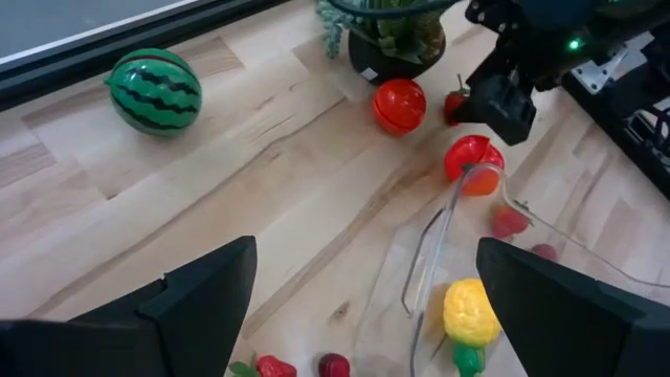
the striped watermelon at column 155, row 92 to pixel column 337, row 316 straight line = 215mm.
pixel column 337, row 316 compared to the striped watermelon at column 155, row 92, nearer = The striped watermelon at column 155, row 92.
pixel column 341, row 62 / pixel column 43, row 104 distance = 267mm.
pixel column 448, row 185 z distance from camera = 363mm.
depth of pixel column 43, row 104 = 255mm.
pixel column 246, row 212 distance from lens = 279mm.
